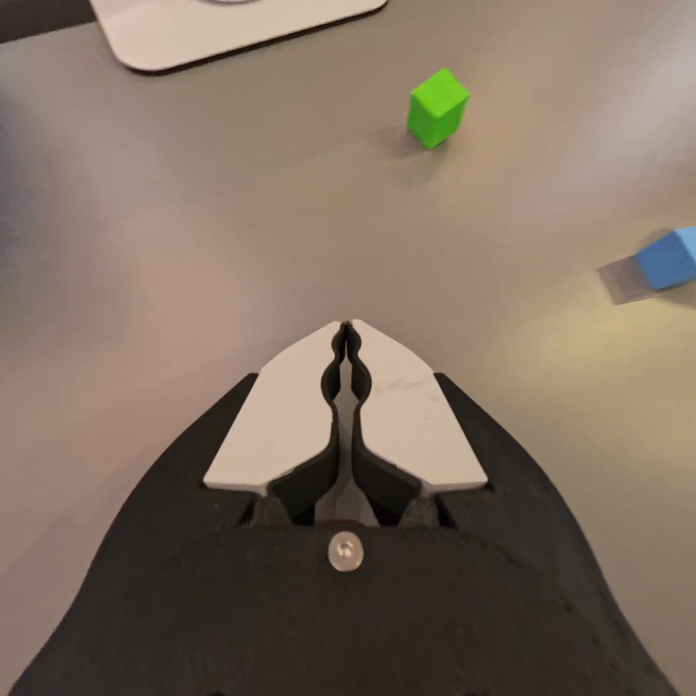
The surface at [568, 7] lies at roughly 10 in from the camera.
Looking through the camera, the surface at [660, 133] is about 8 in away.
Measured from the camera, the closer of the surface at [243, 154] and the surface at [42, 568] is the surface at [42, 568].
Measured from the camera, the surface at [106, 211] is 7 in away.
